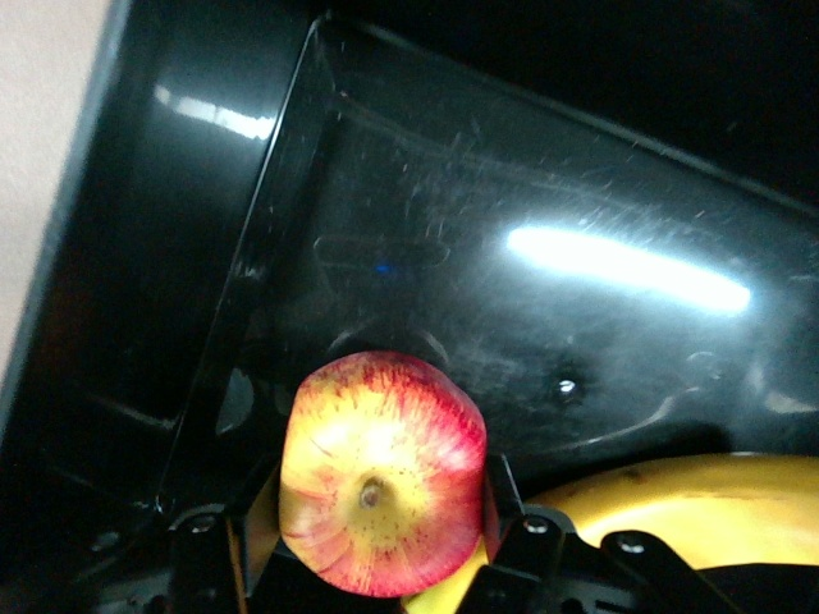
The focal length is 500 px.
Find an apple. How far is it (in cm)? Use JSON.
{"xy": [385, 454], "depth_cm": 13.7}
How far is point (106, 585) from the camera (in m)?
0.100
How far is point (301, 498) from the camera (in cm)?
13.8
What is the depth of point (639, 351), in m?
0.209
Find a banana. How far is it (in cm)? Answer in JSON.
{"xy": [723, 508], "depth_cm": 18.2}
